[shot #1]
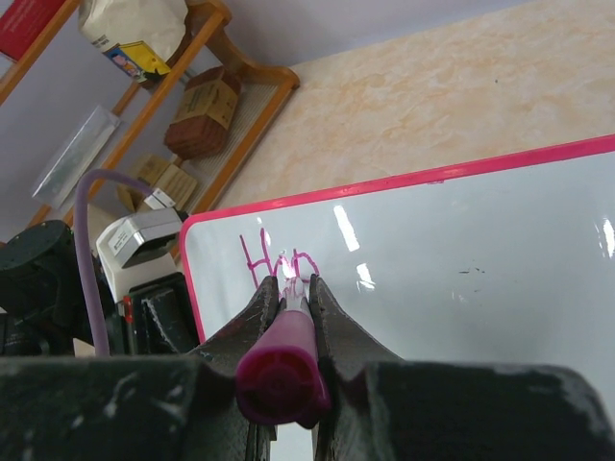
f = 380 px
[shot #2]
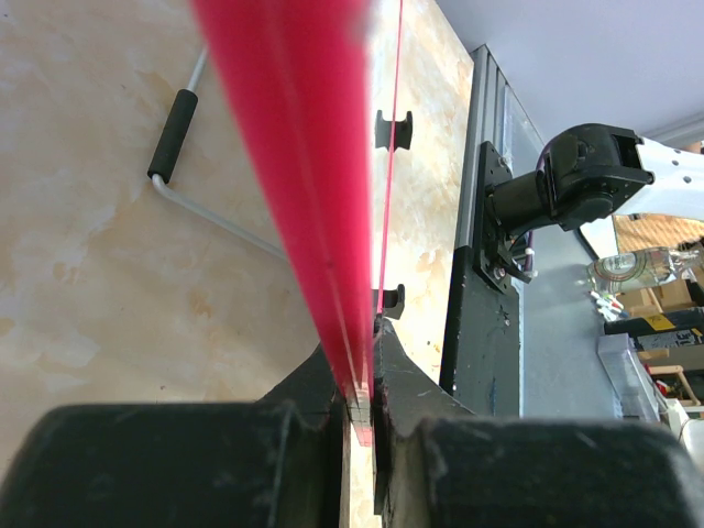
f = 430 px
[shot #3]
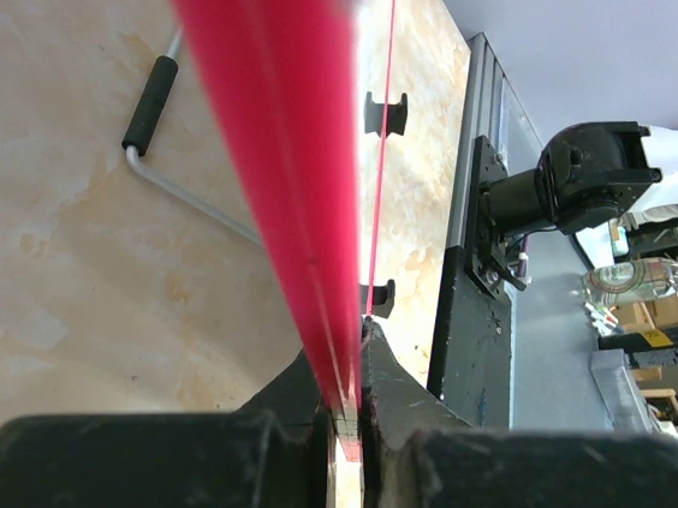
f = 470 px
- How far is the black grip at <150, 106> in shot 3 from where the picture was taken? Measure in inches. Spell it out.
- Eight inches
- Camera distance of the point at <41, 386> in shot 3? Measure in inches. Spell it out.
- Six inches
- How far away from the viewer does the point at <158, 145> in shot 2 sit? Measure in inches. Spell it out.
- Eight inches
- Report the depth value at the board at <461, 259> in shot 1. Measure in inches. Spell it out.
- Six inches
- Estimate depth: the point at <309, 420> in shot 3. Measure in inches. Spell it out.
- Three inches
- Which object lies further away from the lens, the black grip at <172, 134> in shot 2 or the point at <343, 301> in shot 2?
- The black grip at <172, 134> in shot 2
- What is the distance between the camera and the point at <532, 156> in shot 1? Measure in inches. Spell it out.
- Five inches
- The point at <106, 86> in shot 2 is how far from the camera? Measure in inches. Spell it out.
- Eight inches
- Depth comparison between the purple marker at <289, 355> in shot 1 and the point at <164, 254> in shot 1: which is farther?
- The point at <164, 254> in shot 1
